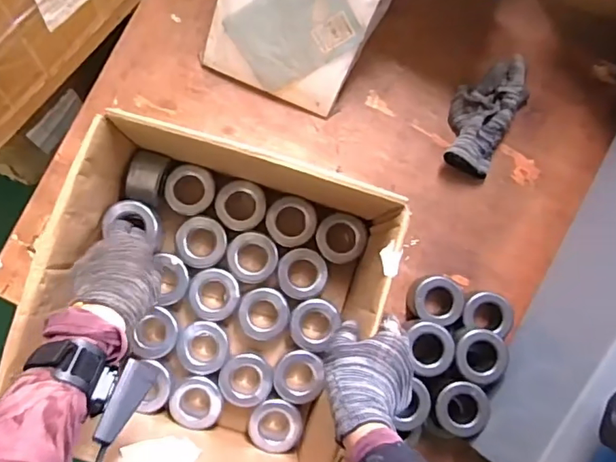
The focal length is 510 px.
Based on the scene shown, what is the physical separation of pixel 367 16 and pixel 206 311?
1.271 feet

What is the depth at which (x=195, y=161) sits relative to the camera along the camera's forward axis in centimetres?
59.8

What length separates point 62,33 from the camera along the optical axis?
1.833ft

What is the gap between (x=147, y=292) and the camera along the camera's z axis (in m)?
0.46

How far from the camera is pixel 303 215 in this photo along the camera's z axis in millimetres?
612

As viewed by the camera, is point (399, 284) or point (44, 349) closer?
point (44, 349)

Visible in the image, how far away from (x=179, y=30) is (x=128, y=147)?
0.638 ft

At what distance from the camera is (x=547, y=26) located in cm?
69.1

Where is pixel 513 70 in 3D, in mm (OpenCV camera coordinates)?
(253, -199, 649)

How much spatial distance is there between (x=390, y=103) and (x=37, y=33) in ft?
1.40

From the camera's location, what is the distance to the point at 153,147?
0.57m

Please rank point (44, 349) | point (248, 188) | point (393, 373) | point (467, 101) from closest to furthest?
point (44, 349) < point (393, 373) < point (248, 188) < point (467, 101)

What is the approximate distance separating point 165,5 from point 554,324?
25.52 inches

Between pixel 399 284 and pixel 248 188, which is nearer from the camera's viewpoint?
pixel 248 188

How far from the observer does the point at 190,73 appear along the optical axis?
0.65m

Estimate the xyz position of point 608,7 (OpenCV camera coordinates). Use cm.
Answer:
(36.6, -27.3, 65.0)

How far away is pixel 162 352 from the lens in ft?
1.90

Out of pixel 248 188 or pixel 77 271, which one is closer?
pixel 77 271

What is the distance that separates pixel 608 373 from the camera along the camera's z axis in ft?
1.55

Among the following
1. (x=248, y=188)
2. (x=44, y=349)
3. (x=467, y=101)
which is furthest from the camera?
(x=467, y=101)

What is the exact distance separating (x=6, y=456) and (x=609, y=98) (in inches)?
29.97

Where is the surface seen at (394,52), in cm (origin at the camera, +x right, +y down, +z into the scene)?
(11.0, -23.2, 67.1)

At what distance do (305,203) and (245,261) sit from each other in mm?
106
